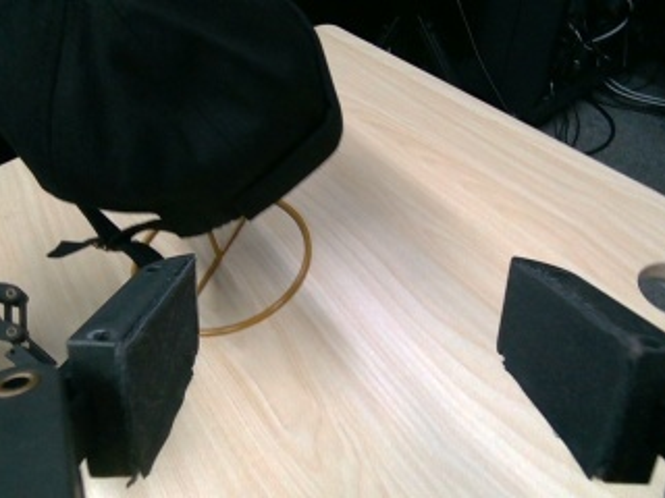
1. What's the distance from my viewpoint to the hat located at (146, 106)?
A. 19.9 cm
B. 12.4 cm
A
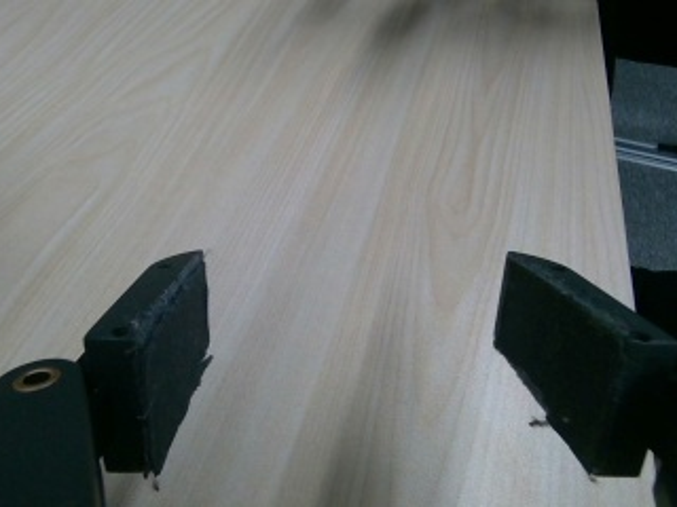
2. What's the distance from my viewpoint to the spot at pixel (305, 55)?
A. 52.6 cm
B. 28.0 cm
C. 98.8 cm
B
